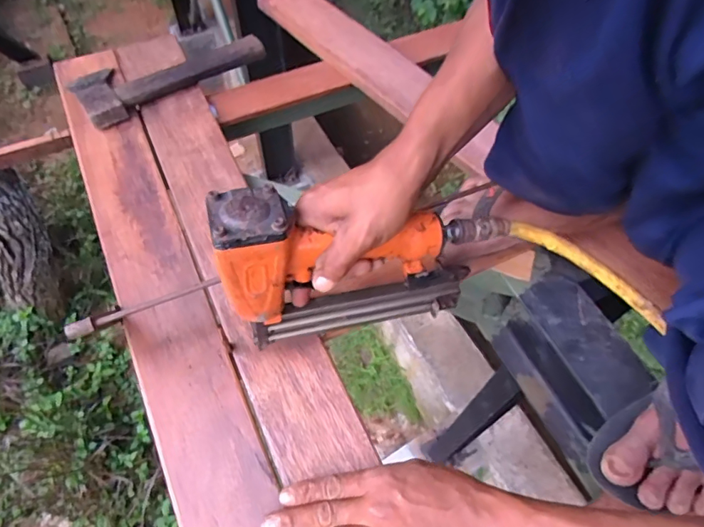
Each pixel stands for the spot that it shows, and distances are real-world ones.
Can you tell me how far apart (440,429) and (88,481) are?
5.804 feet

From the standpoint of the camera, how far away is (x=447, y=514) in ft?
1.29

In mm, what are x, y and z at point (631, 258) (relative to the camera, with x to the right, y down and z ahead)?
(317, -5, 553)

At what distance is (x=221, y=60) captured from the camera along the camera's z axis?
2.300ft

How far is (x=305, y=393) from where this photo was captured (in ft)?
1.56

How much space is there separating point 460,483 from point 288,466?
0.15 metres

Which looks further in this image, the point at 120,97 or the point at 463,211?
the point at 120,97

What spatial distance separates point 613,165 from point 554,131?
5.6cm

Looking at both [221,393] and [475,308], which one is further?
[475,308]

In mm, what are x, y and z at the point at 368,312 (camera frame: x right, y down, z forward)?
(16, 49, 483)

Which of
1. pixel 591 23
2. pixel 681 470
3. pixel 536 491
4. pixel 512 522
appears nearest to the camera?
pixel 591 23

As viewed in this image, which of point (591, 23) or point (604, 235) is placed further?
point (604, 235)

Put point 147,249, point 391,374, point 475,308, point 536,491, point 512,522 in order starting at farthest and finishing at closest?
point 391,374 → point 536,491 → point 475,308 → point 147,249 → point 512,522

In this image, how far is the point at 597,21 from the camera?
0.23m

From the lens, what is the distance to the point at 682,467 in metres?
0.43

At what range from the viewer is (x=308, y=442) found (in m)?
0.45

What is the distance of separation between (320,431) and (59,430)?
252.4 cm

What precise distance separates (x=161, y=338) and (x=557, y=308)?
17.33 inches

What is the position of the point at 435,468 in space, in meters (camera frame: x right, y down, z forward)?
(0.072, 0.177, 0.421)

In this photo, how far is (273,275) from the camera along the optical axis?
0.38 m

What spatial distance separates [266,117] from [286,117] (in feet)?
0.12

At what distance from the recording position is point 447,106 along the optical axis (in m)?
0.38

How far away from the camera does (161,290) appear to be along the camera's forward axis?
0.53m
